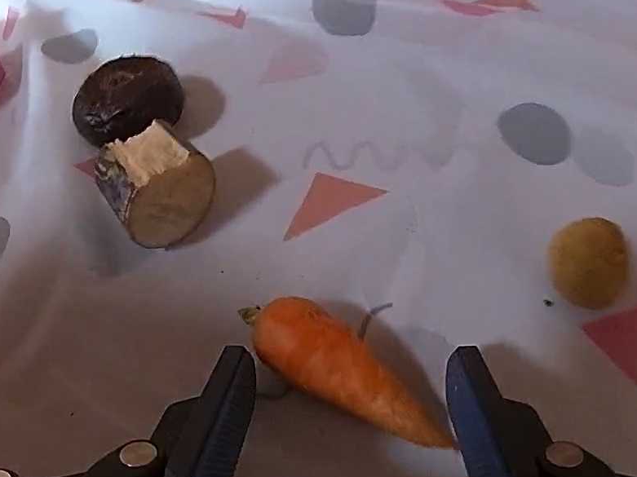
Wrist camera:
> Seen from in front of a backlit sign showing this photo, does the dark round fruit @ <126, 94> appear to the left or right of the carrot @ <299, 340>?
left
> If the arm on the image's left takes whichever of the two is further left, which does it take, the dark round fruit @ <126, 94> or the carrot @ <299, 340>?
the dark round fruit
